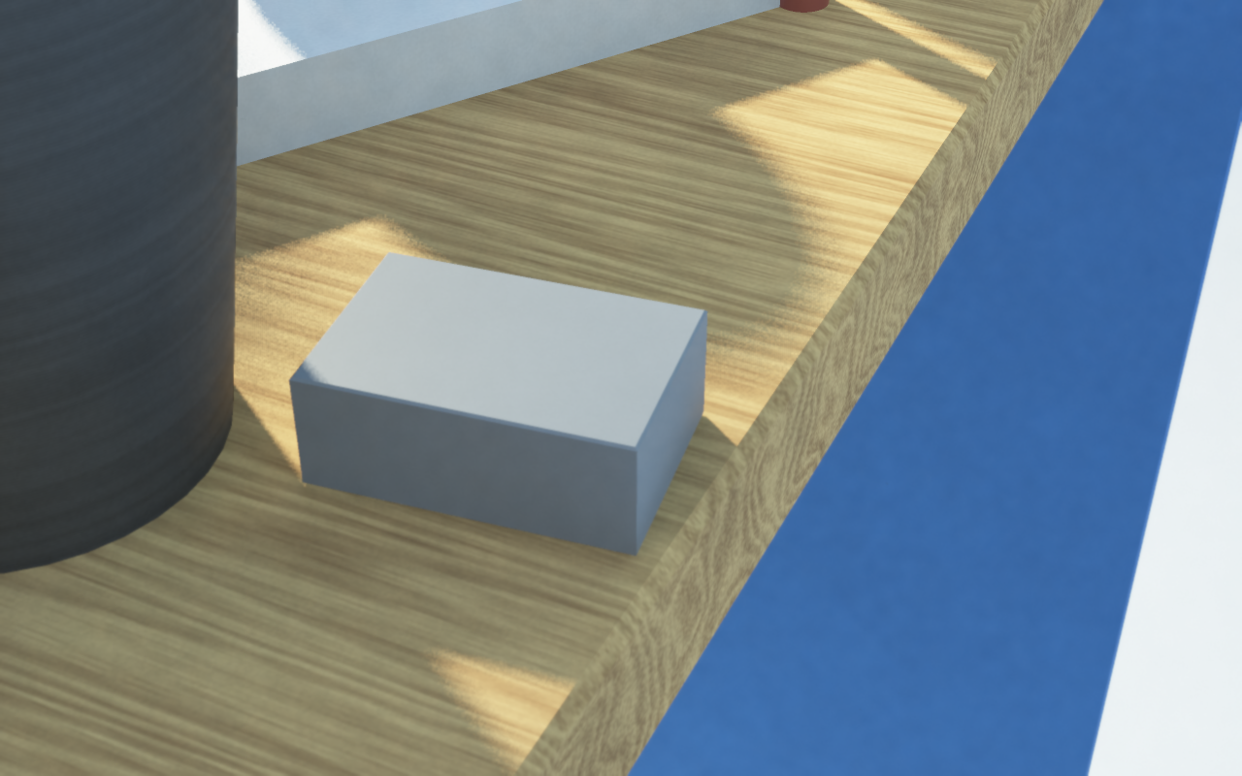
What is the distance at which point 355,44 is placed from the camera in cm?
33.3

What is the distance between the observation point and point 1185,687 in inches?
58.45

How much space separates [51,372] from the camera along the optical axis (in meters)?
0.226

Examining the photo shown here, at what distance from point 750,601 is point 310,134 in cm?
82.1

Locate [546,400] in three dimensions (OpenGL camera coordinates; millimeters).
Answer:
(-10, -2, -245)

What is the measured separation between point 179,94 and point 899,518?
0.851 m

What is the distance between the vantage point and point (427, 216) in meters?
0.318

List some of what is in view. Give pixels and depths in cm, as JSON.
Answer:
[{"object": "block", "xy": [504, 400], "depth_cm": 24.5}]

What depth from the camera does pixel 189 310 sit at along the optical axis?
0.240 m

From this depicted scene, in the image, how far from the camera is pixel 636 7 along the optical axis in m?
0.364

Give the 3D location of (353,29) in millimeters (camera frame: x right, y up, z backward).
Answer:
(-49, 66, -338)

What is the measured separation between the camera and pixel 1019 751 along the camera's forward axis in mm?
1096

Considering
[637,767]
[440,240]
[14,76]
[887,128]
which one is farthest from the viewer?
[637,767]

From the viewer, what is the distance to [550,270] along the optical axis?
1.000 ft

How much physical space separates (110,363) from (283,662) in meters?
0.044

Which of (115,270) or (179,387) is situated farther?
(179,387)

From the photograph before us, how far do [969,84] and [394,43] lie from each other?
0.112m

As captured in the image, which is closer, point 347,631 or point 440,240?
point 347,631
